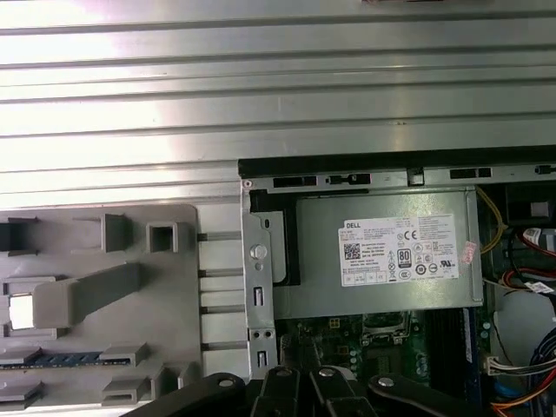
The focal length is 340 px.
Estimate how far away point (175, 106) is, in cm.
38.1
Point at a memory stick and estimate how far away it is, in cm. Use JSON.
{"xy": [65, 358], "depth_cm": 35.1}
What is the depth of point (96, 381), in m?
0.362
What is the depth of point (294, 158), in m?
0.210
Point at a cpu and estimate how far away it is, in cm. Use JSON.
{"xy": [19, 311], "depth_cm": 34.9}
